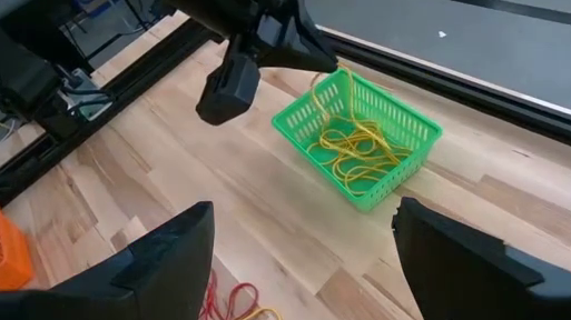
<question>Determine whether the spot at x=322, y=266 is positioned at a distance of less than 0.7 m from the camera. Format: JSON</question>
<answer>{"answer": true}</answer>
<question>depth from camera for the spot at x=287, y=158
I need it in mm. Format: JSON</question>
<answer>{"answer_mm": 455}</answer>
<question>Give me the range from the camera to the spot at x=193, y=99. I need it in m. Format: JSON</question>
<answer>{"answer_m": 0.582}</answer>
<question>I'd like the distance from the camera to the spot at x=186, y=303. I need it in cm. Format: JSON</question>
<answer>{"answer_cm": 8.1}</answer>
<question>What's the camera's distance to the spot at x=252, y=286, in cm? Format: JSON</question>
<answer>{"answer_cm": 37.1}</answer>
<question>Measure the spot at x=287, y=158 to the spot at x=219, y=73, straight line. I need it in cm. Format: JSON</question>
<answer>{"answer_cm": 22.2}</answer>
